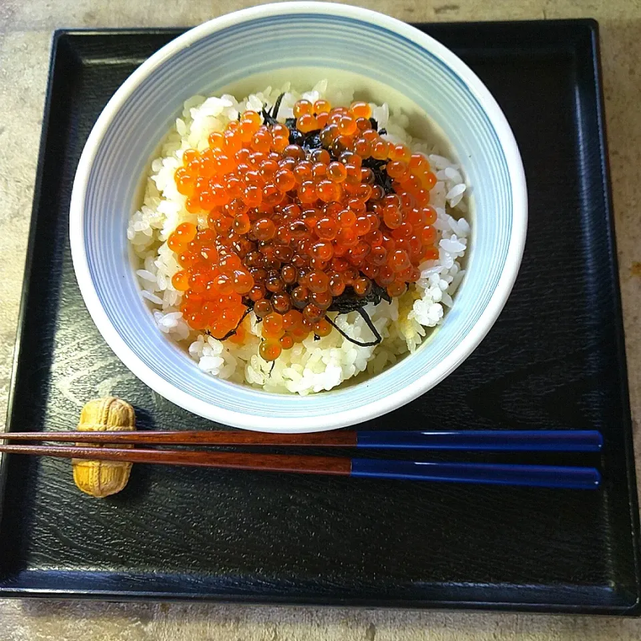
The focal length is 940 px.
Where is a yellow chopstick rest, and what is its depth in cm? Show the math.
Location: (103, 469)
Edge pixels: (97, 496), (110, 396)
Span in pixels = √((110 - 97)² + (496 - 396)²) = 101 px
Physical span ≈ 3.8 cm
Distance = focal length × physical span / span in pixels = 940 × 3.8 / 101 = 35.4 cm
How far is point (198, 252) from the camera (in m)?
0.331
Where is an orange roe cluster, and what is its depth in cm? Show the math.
Location: (298, 222)
Edge pixels: (173, 284), (426, 160)
Span in pixels = √((426 - 173)² + (284 - 160)²) = 282 px
Physical span ≈ 9.7 cm
Distance = focal length × physical span / span in pixels = 940 × 9.7 / 282 = 32.3 cm
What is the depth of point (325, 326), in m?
0.335
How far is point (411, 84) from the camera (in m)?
0.347
